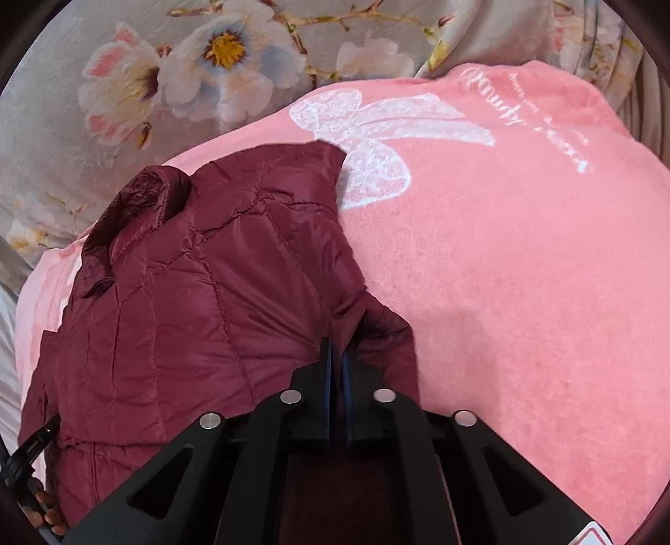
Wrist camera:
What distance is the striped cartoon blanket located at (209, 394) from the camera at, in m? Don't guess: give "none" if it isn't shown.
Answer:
none
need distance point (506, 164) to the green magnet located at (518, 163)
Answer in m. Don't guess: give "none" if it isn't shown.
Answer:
none
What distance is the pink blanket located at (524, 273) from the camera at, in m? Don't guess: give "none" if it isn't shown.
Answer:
0.111 metres
